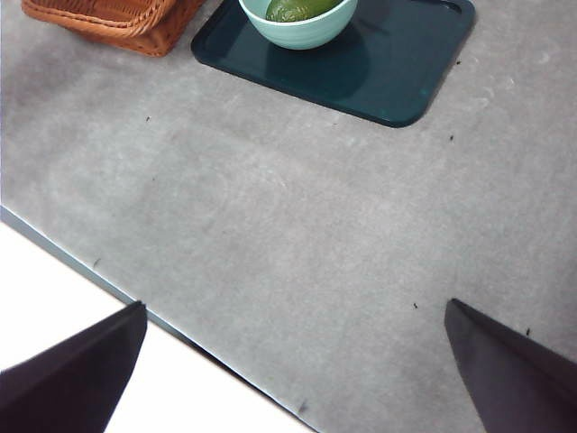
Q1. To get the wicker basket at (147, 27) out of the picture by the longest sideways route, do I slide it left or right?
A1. Right.

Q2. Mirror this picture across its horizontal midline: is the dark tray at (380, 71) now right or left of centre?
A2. Right.

